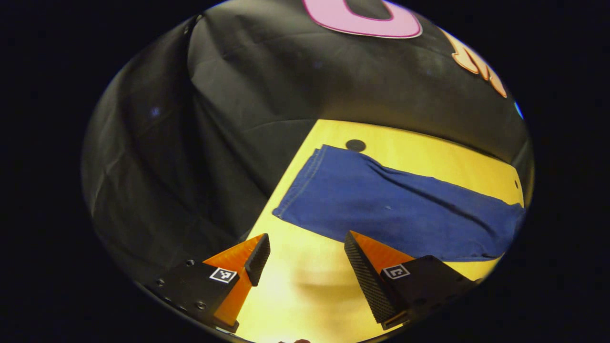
Please estimate how far the point at 400,244 lies from the point at 218,261. (Unit: millimetres)
About 224 mm.
Is the point at 394,266 less than 200 mm away from where the picture was taken? Return a boolean.
True
Which has the larger depth value, the point at 435,184 or the point at 218,261?
The point at 435,184.
Can you tell how far the point at 388,176 is from the camera? (Unit: millimetres)
About 246 mm.
Which one is more distant from the lens: the point at 407,244 or the point at 326,189?
The point at 326,189.
